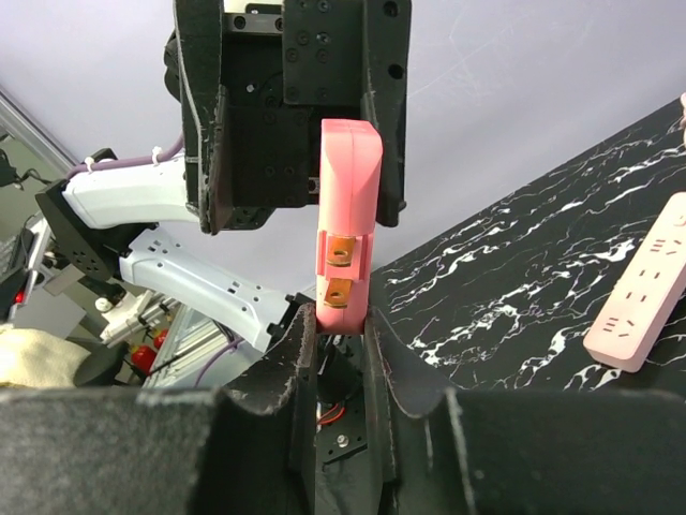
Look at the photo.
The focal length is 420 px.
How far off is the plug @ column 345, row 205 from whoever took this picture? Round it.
It's roughly 11 cm from the lens.
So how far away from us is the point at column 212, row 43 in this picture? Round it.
I'd estimate 18 cm.
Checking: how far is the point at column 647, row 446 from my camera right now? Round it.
I'd say 3 cm.
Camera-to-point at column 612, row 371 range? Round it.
Roughly 38 cm from the viewpoint.
